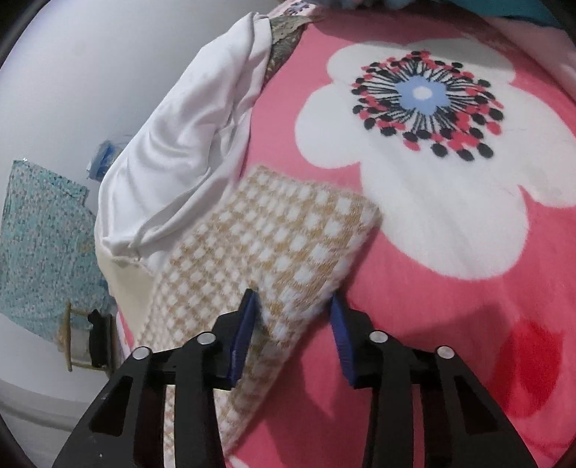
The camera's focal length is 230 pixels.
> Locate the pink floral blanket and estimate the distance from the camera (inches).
x=456, y=300, 2.9 in
